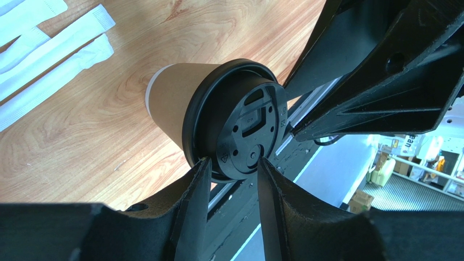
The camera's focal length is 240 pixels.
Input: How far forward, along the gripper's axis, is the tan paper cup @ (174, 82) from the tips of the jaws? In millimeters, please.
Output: The tan paper cup @ (174, 82): 55 mm.
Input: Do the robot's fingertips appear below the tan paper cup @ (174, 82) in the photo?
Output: Yes.
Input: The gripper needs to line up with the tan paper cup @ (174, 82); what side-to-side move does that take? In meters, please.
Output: 0.043 m to the left, roughly.
